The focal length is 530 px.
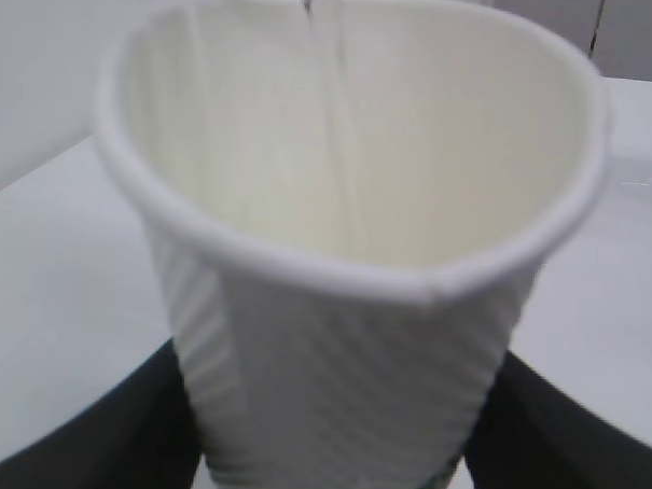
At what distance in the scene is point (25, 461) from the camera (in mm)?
71

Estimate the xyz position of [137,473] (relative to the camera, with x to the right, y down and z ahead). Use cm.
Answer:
(-2.8, 3.4, 8.1)

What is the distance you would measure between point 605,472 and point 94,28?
0.573 metres

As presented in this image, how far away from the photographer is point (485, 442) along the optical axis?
0.333 ft

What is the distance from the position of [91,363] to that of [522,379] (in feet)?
0.872

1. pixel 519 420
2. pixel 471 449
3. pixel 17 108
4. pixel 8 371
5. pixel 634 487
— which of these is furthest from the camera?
pixel 17 108

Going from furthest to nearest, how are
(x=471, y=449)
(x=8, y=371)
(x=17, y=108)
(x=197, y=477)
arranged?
1. (x=17, y=108)
2. (x=8, y=371)
3. (x=197, y=477)
4. (x=471, y=449)

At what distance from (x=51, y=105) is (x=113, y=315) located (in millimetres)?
284

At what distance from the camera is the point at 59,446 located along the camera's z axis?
0.075 metres

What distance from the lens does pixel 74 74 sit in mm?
516

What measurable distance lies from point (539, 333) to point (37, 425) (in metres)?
0.264

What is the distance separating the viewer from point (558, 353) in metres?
0.279

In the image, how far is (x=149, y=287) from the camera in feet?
1.124

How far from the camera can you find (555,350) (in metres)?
0.281

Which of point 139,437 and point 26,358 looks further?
point 26,358

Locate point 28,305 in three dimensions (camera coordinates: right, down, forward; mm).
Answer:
(-188, 38, 338)

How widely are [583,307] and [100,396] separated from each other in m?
0.267

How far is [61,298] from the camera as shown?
1.118 feet

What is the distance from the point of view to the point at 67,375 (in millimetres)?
293

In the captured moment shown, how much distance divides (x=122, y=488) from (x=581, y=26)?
38.63 inches

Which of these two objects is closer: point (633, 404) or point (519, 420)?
point (519, 420)

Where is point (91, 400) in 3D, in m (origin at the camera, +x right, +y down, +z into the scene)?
(-0.122, 0.081, 0.279)

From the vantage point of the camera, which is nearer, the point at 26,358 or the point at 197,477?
the point at 197,477
